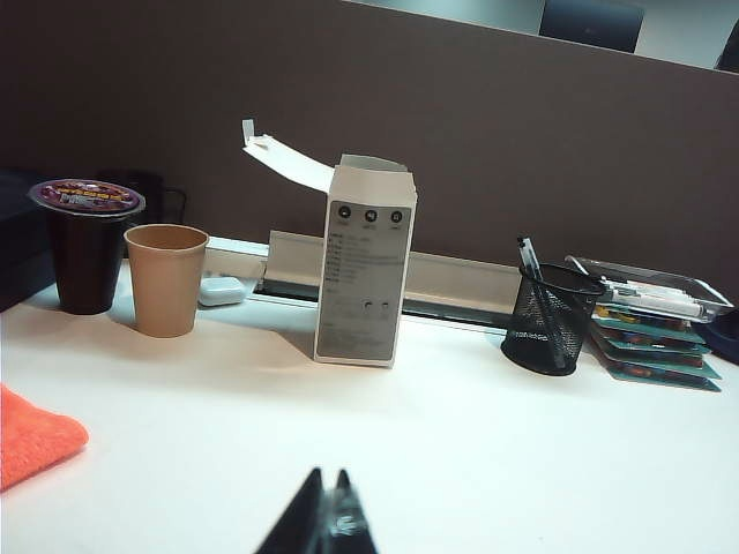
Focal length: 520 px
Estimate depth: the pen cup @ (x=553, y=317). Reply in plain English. The distance from the camera to the pen cup @ (x=553, y=317) is 55.0 cm.
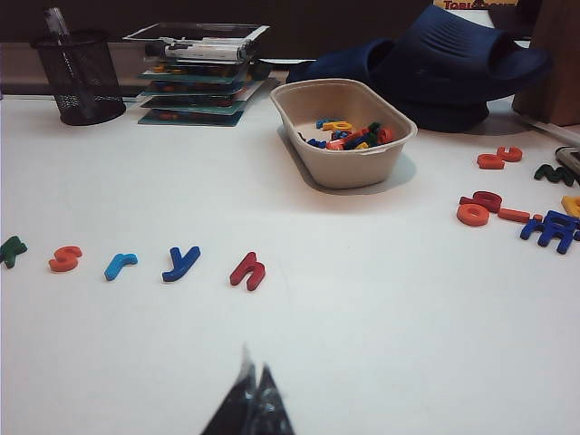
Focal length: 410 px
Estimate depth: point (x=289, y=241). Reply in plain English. The distance from the camera to point (x=289, y=241) is 32.9 cm.
